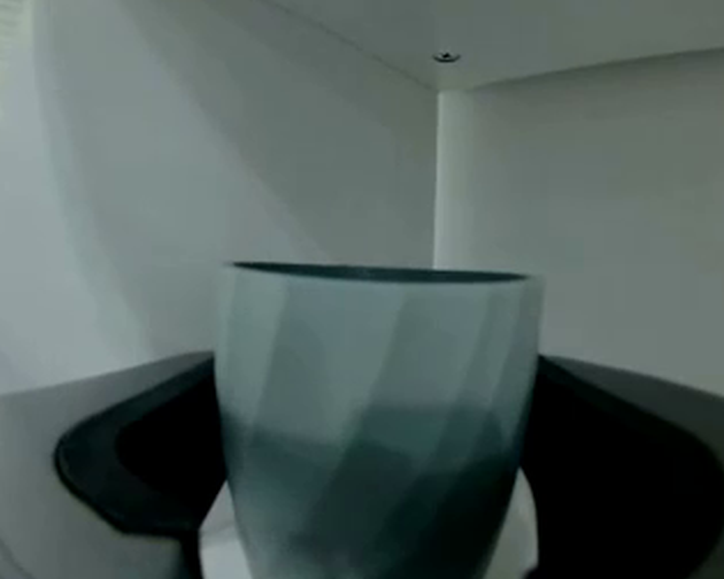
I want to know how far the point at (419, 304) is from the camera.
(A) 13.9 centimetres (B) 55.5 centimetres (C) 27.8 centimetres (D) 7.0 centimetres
D
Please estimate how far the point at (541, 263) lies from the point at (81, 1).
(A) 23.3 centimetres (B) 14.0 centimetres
A
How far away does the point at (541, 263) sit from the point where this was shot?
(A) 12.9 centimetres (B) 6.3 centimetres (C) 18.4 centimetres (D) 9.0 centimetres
C
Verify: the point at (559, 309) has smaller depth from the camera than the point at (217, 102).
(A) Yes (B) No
B
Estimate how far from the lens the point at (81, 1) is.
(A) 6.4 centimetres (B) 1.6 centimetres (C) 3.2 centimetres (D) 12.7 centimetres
A
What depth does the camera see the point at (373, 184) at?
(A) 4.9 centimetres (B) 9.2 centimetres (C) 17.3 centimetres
C
